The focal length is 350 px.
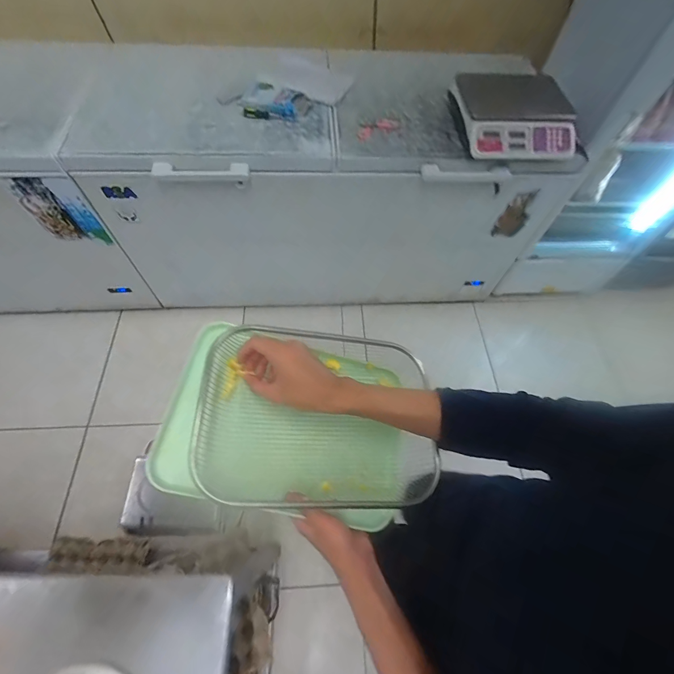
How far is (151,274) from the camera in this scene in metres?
1.531

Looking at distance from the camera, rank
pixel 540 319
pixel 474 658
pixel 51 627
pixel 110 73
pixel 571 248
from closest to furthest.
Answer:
pixel 474 658 < pixel 51 627 < pixel 110 73 < pixel 571 248 < pixel 540 319

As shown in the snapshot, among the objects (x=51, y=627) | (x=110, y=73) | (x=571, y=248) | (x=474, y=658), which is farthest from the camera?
(x=571, y=248)

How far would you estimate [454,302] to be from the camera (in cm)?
190.5

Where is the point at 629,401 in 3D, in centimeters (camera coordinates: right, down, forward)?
(171.9, 38.2, 203.4)

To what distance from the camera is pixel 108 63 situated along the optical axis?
4.107 ft

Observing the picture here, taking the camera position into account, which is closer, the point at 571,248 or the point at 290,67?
the point at 290,67

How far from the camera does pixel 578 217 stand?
1.532 m

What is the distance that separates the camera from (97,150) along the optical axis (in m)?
1.067

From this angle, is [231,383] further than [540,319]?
No

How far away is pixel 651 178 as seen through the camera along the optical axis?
143.6 centimetres

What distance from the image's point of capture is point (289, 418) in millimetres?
473

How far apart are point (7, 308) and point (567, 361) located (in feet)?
9.835

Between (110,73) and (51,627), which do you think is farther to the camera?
(110,73)

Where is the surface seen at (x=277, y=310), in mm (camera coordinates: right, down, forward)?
(-311, -140, 1797)

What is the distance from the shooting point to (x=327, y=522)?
1.348ft

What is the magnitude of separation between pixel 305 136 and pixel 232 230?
0.467m

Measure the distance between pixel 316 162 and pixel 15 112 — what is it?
992 millimetres

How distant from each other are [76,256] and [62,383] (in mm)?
775

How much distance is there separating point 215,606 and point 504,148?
133.6cm

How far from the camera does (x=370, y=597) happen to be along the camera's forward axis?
38.1cm

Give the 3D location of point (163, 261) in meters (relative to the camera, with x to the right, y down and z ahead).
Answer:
(-0.733, -0.320, 1.463)

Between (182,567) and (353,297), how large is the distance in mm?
1309
